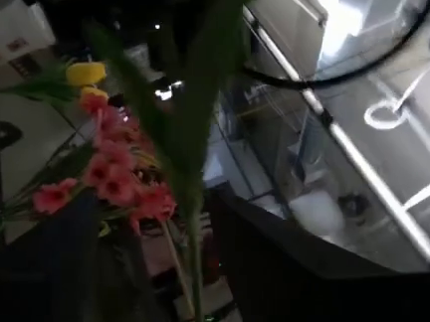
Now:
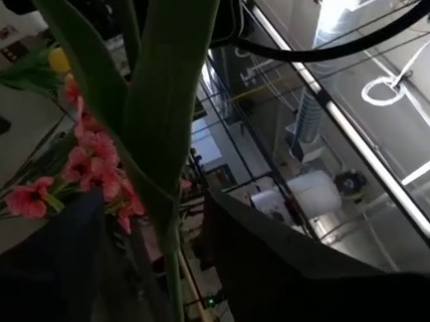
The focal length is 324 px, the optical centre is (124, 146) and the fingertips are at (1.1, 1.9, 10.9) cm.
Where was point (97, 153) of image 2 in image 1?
[114, 159]
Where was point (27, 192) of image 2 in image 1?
[53, 191]
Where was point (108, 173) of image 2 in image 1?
[124, 178]
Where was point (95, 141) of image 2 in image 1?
[113, 149]
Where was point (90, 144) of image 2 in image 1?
[109, 151]
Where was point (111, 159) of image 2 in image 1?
[127, 165]
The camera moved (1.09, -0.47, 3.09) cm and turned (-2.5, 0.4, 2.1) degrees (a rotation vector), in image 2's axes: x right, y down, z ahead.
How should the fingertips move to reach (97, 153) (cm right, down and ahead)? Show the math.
In image 1: (114, 159)
Lens distortion: small
With the camera's turn undone = (114, 159) rotated by (2.5, -0.4, -2.1) degrees = (112, 145)
Disparity in x = 112 - 97 = 15 px
Pixels from centre = 112 - 124 = -12 px
Depth = (focal length × move right - pixels from centre × move ahead) / disparity = (324 × 1.09 - (-12) × 3.09) / 15 = (353.16 - (-37.08)) / 15 = 390.24 / 15 = 26.0 cm
Right of the camera = (x - centre x) × depth / focal length = (97 - 124) × 26.0 / 324 = -2.2 cm
Down from the camera = (y - centre y) × depth / focal length = (153 - 146) × 26.0 / 324 = 0.6 cm
Offset = (right, down, depth) - fingertips = (-2.2, 0.6, 26.0) - (1.1, 1.9, 10.9) = (-3.3, -1.3, 15.1) cm
Would the fingertips close on that exact spot? no
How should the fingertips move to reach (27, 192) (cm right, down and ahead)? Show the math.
In image 1: (53, 191)
Lens distortion: small
With the camera's turn undone = (53, 191) rotated by (2.5, -0.4, -2.1) degrees = (52, 179)
Disparity in x = 52 - 27 = 25 px
Pixels from centre = 52 - 124 = -72 px
Depth = (focal length × move right - pixels from centre × move ahead) / disparity = (324 × 1.09 - (-72) × 3.09) / 25 = (353.16 - (-222.48)) / 25 = 575.64 / 25 = 23.0 cm
Right of the camera = (x - centre x) × depth / focal length = (27 - 124) × 23.0 / 324 = -6.9 cm
Down from the camera = (y - centre y) × depth / focal length = (192 - 146) × 23.0 / 324 = 3.3 cm
Offset = (right, down, depth) - fingertips = (-6.9, 3.3, 23.0) - (1.1, 1.9, 10.9) = (-8.0, 1.4, 12.1) cm
Would the fingertips close on that exact spot? no
